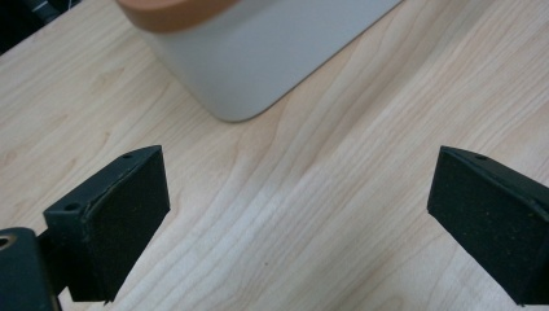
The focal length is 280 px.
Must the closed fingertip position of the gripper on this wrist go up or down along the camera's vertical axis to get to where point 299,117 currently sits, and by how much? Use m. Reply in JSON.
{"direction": "up", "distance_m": 0.028}

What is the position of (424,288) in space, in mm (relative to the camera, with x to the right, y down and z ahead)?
(70, 62, 131)

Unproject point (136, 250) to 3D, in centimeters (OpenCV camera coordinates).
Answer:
(-3.7, 2.6, 7.6)

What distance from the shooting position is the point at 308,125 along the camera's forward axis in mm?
189

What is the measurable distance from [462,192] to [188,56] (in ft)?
0.434

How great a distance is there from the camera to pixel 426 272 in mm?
133

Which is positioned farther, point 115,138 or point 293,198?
point 115,138

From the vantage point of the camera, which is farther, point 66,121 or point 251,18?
point 66,121

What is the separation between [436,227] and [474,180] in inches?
3.14

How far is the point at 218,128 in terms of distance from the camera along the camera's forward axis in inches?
8.13

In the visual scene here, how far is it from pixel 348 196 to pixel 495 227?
92mm

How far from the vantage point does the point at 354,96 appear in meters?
0.192

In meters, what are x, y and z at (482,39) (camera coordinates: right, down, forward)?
(0.142, -0.079, 0.190)

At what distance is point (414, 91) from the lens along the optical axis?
18.2 cm

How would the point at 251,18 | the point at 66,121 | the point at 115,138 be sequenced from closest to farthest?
the point at 251,18, the point at 115,138, the point at 66,121

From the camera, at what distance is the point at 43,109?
0.890 ft

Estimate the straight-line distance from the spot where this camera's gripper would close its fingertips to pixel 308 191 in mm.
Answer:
59

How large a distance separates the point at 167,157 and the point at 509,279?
195mm

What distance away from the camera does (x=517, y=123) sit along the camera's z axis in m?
0.157

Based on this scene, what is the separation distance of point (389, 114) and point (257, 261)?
12.0 cm

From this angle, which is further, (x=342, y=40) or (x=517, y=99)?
(x=342, y=40)

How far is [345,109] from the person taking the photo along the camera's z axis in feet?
0.617

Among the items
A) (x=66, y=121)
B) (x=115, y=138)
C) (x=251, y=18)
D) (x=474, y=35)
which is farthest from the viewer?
(x=66, y=121)

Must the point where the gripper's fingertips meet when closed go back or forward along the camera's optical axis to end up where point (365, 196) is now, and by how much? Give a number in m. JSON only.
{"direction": "forward", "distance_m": 0.046}

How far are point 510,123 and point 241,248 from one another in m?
0.168

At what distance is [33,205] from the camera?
214 mm

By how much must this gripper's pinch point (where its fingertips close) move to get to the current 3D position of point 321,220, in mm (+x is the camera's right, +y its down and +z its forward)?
(16, 34, 45)
